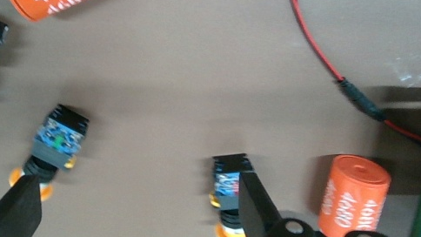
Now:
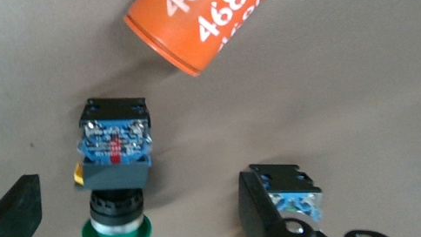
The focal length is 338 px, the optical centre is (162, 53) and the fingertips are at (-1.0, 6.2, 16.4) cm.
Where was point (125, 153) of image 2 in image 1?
out of view
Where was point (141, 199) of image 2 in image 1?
out of view
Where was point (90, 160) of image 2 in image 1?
out of view
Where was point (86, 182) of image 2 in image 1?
out of view
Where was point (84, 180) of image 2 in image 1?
out of view
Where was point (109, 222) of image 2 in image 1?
out of view
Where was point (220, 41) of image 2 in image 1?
[48, 6]
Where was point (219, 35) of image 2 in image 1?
[47, 2]
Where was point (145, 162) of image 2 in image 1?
out of view
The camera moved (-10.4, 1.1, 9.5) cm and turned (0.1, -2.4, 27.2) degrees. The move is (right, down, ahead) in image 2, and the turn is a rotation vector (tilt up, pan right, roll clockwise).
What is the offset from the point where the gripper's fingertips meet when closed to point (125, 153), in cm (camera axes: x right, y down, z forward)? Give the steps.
Match in image 1: out of view, so can't triangulate
Depth: about 16.6 cm
Right of the camera = (x - centre x) * depth / focal length = (125 - 162) * 16.6 / 338 = -1.8 cm
Down from the camera = (y - centre y) * depth / focal length = (153 - 53) * 16.6 / 338 = 4.9 cm
From the fingertips = (right, down, depth) - fingertips = (-1.8, 4.9, 16.6) - (-1.0, 6.2, 16.4) = (-0.8, -1.3, 0.2) cm
Would the fingertips close on that exact spot? maybe
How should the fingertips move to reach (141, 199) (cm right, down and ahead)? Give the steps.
Match in image 1: out of view, so can't triangulate
Depth: about 18.0 cm
Right of the camera = (x - centre x) * depth / focal length = (141 - 162) * 18.0 / 338 = -1.1 cm
Down from the camera = (y - centre y) * depth / focal length = (199 - 53) * 18.0 / 338 = 7.8 cm
From the fingertips = (right, down, depth) - fingertips = (-1.1, 7.8, 18.0) - (-1.0, 6.2, 16.4) = (-0.1, 1.6, 1.6) cm
Would the fingertips close on that exact spot? maybe
